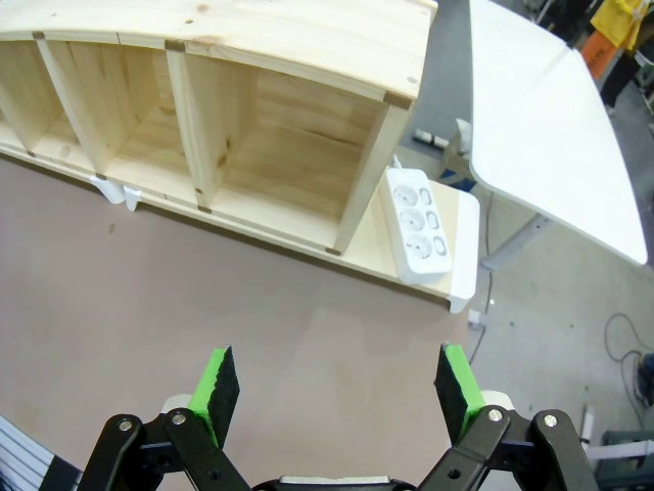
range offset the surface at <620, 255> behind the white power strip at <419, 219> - 22.1 cm
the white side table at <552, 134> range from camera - 87.2 cm
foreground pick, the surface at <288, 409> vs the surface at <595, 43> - The surface at <288, 409>
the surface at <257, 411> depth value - 45.2 cm
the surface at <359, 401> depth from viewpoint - 48.0 cm
